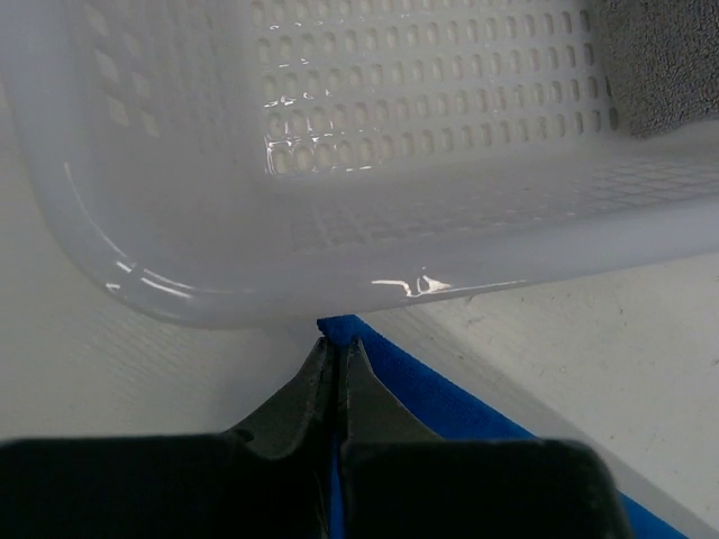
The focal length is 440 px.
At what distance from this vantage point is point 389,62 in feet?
0.638

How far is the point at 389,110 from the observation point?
0.645 ft

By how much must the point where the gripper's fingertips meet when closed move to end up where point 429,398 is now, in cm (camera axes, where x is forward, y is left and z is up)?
(1.1, -3.1, -2.1)

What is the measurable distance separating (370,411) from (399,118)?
14.9 cm

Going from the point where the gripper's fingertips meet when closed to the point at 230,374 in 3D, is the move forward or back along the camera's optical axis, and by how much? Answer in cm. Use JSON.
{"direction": "forward", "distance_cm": 5.0}

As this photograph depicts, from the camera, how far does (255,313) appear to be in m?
0.097

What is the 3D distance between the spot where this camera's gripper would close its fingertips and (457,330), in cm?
8.3

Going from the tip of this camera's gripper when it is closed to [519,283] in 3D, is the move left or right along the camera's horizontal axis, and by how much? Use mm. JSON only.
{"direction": "right", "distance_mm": 45}

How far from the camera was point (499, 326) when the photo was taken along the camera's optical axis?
21.6cm

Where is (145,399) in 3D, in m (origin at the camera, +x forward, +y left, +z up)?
(0.194, 0.099, -0.056)

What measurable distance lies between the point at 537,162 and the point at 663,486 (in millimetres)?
189

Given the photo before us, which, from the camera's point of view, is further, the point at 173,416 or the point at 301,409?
the point at 173,416

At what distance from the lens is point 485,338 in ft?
0.706

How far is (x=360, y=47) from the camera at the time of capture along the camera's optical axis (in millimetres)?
192

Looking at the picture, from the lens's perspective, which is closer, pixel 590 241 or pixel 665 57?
pixel 590 241

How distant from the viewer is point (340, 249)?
10.2 centimetres

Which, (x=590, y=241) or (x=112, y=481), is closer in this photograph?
(x=112, y=481)

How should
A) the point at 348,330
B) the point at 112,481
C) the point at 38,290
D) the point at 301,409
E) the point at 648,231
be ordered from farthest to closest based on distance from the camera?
the point at 38,290 → the point at 348,330 → the point at 648,231 → the point at 301,409 → the point at 112,481

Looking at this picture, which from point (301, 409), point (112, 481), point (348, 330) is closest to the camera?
point (112, 481)

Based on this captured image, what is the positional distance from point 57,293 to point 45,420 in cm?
5.6

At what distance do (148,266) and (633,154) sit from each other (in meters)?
0.222

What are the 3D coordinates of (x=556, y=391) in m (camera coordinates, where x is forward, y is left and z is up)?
(0.222, -0.097, -0.060)

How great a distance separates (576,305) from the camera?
221 mm

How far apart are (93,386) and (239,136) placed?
0.127m

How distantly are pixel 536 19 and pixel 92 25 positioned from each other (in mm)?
185

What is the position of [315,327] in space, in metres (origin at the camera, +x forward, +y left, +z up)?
(0.203, 0.024, -0.025)

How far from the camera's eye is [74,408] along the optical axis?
0.190 m
